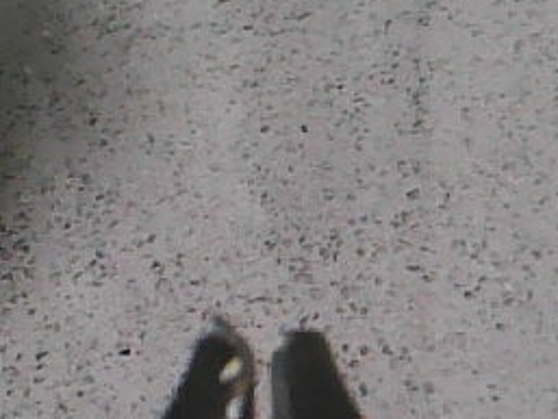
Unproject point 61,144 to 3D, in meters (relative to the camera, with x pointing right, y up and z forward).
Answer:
(-0.063, 0.019, 0.304)

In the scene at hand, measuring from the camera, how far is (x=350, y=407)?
0.097 meters

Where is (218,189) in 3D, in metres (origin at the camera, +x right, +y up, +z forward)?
(-0.017, 0.005, 0.288)

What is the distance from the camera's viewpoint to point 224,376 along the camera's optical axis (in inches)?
4.03

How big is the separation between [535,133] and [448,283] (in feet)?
0.186

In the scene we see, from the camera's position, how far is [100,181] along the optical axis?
0.962 ft

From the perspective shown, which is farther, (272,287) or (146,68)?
(146,68)

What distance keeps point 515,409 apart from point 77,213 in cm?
12.3

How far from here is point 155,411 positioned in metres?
0.245

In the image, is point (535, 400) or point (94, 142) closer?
point (535, 400)

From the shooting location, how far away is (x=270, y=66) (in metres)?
0.320

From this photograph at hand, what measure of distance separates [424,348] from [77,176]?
0.356 ft

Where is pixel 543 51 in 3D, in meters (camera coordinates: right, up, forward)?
(0.078, 0.047, 0.314)

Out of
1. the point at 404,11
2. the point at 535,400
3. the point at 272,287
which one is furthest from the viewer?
the point at 404,11

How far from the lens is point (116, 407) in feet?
0.809

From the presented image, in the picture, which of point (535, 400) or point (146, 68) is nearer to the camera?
point (535, 400)

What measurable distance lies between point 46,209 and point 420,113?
0.352 ft

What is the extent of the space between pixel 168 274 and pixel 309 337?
16.4cm

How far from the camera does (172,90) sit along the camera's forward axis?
1.036 ft

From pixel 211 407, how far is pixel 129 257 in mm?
181

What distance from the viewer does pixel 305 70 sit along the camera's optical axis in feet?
1.040

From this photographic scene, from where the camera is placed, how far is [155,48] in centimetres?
33.0

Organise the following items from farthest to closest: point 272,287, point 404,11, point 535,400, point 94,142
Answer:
point 404,11 > point 94,142 > point 272,287 > point 535,400
